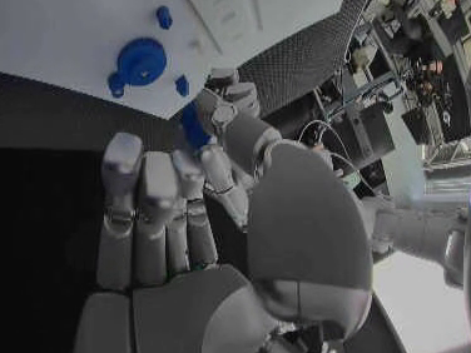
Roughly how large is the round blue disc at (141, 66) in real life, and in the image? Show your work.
Physical size ≈ 4.7 cm
Edge pixels: (141, 38), (141, 85)
Size in the image = 85 - 38 = 47 px
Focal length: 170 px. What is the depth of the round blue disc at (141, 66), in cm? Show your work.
Depth = focal length * physical size / size in the image = 170 * 4.7 / 47 = 17.0 cm
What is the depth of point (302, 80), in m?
0.45
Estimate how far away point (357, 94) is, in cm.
83.7
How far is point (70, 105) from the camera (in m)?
0.18
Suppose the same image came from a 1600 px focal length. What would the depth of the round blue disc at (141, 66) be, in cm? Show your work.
Depth = focal length * physical size / size in the image = 1600 * 4.7 / 47 = 160.0 cm
